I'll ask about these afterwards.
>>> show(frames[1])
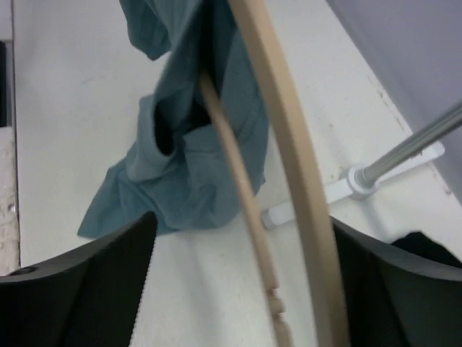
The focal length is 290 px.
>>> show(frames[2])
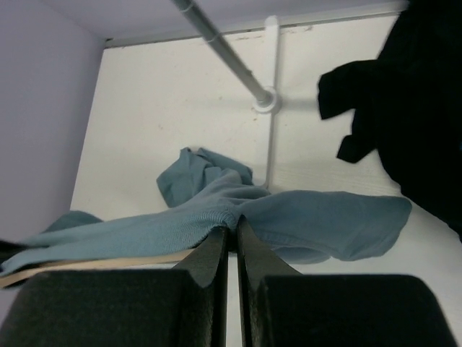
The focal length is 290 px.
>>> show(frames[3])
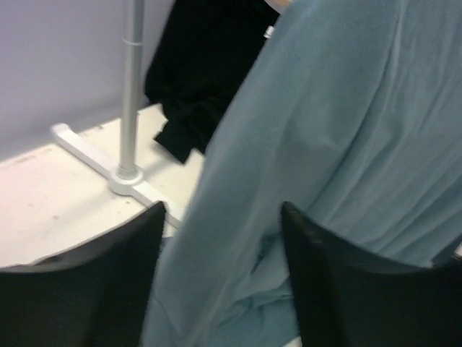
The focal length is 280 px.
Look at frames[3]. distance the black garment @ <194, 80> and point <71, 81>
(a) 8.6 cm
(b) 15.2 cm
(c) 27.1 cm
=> (c)
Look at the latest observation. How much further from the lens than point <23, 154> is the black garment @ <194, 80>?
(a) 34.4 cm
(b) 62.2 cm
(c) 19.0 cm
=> (c)
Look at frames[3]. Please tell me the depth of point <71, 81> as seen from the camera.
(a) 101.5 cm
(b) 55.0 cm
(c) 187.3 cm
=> (b)
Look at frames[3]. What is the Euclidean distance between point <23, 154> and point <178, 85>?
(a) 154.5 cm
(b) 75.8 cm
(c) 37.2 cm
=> (c)
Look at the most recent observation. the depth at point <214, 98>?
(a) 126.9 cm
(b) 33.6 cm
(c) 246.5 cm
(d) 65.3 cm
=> (d)
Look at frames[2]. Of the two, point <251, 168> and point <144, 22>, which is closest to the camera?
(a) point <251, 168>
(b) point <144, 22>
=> (a)
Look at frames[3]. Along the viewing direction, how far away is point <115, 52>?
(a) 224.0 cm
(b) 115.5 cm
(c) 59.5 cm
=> (c)
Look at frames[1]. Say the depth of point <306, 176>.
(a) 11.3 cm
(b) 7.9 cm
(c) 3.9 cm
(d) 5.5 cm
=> (b)
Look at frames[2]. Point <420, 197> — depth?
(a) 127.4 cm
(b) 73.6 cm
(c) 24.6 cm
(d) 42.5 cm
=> (d)
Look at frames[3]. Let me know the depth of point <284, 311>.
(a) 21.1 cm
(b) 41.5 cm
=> (b)
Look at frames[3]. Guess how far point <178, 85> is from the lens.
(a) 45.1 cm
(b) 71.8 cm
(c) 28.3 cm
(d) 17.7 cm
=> (b)
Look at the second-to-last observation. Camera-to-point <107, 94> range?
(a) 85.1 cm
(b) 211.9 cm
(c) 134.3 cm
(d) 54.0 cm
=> (a)
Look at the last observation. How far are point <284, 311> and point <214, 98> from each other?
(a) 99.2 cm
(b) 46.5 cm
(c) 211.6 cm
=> (b)
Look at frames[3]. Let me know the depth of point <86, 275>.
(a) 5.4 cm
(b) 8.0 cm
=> (b)
